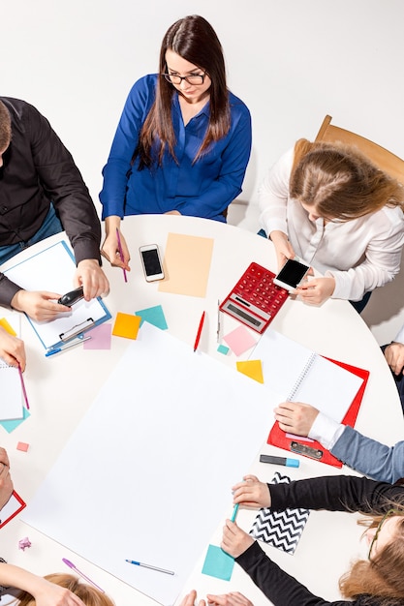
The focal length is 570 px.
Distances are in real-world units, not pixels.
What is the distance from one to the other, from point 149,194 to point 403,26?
195 centimetres

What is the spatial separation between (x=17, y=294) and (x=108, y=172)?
1.92 ft

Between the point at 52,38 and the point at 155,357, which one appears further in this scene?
the point at 52,38

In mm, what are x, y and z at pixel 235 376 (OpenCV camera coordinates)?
(90, 194, 1521)

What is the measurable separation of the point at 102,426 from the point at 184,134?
0.97 metres

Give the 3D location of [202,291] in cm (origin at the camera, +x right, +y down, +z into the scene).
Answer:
(0, -3, 163)

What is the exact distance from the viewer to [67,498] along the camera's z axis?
136 centimetres

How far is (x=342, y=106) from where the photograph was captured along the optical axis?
116 inches

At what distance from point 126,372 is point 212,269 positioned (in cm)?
40

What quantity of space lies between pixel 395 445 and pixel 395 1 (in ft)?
8.72

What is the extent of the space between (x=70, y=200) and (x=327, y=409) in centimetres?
97

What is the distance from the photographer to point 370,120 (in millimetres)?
2938

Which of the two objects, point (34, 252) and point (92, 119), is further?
point (92, 119)

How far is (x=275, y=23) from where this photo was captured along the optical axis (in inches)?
119

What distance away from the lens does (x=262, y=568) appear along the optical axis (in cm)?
130

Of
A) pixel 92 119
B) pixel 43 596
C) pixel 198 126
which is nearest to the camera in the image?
pixel 43 596

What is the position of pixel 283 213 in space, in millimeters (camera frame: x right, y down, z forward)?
(269, -296, 1893)

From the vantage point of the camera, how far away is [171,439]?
4.70ft

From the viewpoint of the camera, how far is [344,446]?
1.42 meters

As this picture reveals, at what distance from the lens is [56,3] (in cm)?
297

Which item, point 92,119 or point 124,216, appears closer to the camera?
point 124,216

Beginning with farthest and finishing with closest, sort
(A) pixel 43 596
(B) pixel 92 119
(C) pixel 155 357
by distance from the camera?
(B) pixel 92 119, (C) pixel 155 357, (A) pixel 43 596

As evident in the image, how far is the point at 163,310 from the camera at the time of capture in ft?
5.26
